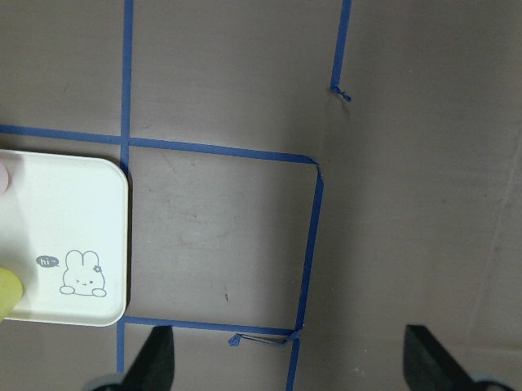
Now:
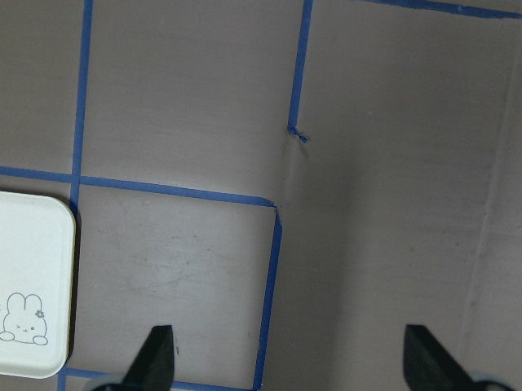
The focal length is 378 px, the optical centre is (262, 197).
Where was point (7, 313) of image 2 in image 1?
[66, 268]
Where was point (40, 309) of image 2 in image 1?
[97, 264]
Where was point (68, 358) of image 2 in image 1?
[126, 307]
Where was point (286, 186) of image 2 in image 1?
[328, 143]
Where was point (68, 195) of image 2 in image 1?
[119, 157]
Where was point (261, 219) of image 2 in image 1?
[303, 176]
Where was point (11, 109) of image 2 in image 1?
[57, 73]
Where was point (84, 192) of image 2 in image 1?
[134, 153]
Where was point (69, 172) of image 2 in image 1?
[118, 134]
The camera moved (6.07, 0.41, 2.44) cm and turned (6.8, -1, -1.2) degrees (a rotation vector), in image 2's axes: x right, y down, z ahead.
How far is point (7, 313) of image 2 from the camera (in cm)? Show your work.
In image 1: (66, 268)
Lens distortion: small
Without the rotation = (66, 268) rotated by (-6.8, 1, 1.2) degrees = (67, 311)
Shift in x = 67 - 7 = 60 px
Pixels from centre = 67 - 262 = -195 px
Depth = (focal length · move right - pixels from centre · move ahead) / shift = (378 · 6.07 - (-195) · 2.44) / 60 = (2294.46 - (-475.8)) / 60 = 2770.26 / 60 = 46.2 cm
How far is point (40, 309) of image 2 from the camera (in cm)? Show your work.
In image 1: (97, 264)
Lens distortion: small
Without the rotation = (97, 264) rotated by (-6.8, 1, 1.2) degrees = (98, 307)
Shift in x = 98 - 40 = 58 px
Pixels from centre = 98 - 262 = -164 px
Depth = (focal length · move right - pixels from centre · move ahead) / shift = (378 · 6.07 - (-164) · 2.44) / 58 = (2294.46 - (-400.16)) / 58 = 2694.62 / 58 = 46.5 cm
